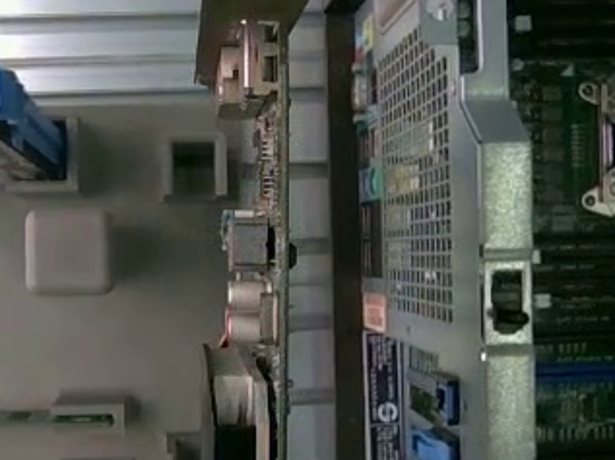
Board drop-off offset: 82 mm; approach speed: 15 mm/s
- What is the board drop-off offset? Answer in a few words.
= 82 mm
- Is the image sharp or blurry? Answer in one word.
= Blurry
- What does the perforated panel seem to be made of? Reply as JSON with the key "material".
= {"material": "metal"}
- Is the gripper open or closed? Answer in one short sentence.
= No gripper fingers can be clearly seen, so I can't tell whether it is open or closed.
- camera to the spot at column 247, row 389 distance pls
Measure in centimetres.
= 14.1
